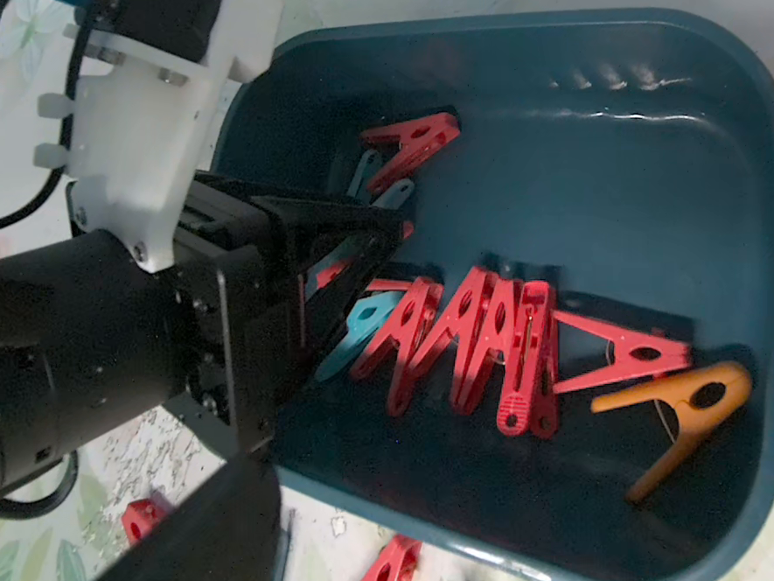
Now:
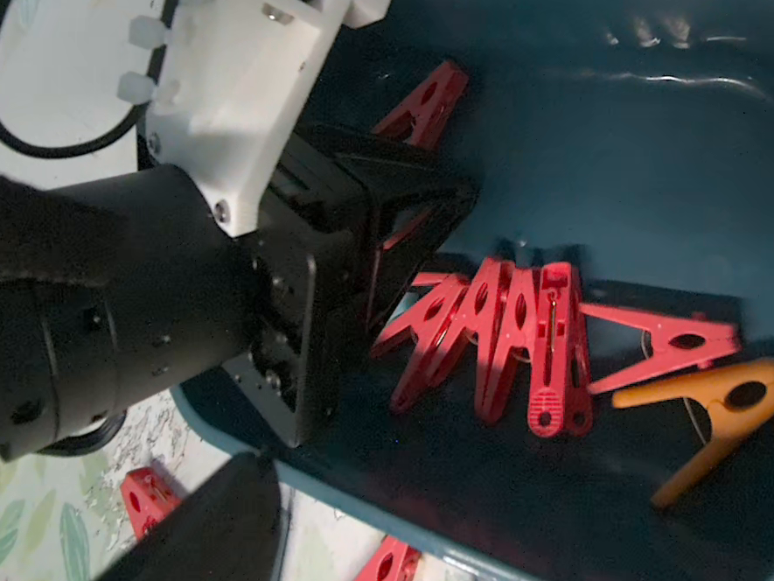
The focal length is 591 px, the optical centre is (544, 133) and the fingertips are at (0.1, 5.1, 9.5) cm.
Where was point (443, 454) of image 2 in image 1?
[433, 457]
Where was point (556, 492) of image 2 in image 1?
[540, 489]
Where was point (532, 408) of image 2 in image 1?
[501, 409]
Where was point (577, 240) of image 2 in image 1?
[556, 261]
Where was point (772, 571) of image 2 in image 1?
[723, 535]
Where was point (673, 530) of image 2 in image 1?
[645, 519]
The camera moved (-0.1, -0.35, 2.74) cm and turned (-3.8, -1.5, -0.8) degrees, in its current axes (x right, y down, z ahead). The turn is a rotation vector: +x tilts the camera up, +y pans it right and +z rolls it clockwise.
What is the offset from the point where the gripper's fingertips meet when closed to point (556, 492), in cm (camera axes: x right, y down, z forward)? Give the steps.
Match in image 1: (540, 489)
Lens distortion: small
With the camera's turn undone = (540, 489) rotated by (3.8, 1.5, 0.8) degrees = (551, 438)
Shift in y = 438 - 492 = -54 px
Pixels from centre = 438 - 133 = 305 px
Depth = (focal length * move down - pixels from centre * move ahead) / shift = (591 * (-0.35) - 305 * 2.74) / (-54) = (-206.85 - 835.7) / (-54) = -1042.55 / (-54) = 19.3 cm
Right of the camera ≈ 0.4 cm
Down from the camera ≈ 10.9 cm
From the fingertips = (right, down, depth) - fingertips = (0.4, 10.9, 19.3) - (0.1, 5.1, 9.5) = (0.3, 5.8, 9.8) cm
Is that point where the fingertips would close? no
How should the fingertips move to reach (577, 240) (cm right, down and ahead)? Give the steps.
Match in image 1: (556, 261)
Lens distortion: small, but non-square pixels can throw off triangulation
Depth by eye ≈ 23.2 cm
Right of the camera ≈ 1.3 cm
Down from the camera ≈ 3.9 cm
From the fingertips = (right, down, depth) - fingertips = (1.3, 3.9, 23.2) - (0.1, 5.1, 9.5) = (1.2, -1.2, 13.7) cm
Is that point where the fingertips would close? no
